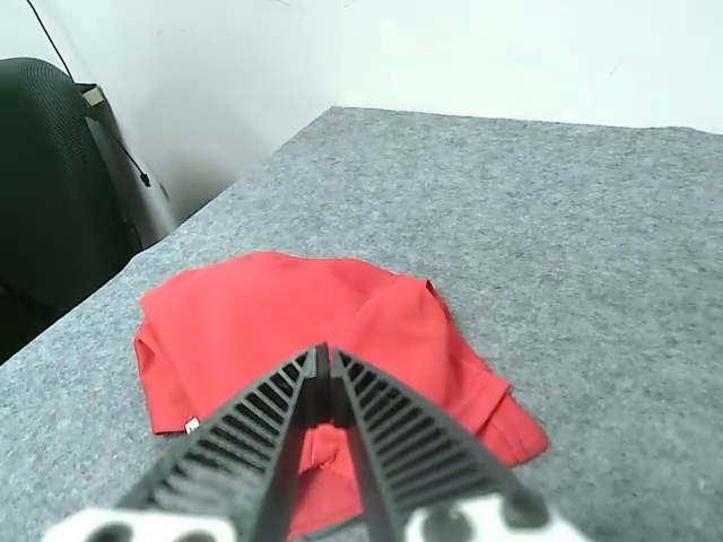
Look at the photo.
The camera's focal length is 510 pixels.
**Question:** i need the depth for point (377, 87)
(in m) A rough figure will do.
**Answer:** Roughly 0.58 meters.

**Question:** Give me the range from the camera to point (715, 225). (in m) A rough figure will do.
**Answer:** Estimated at 0.34 meters.

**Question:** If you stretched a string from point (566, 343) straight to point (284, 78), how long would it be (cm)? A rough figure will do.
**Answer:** 51 centimeters

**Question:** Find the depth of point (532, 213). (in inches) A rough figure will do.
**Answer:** Somewhere near 16 inches.

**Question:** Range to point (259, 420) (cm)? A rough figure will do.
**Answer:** I'd say 10 centimeters.

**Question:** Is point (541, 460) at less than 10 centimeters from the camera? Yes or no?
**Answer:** No

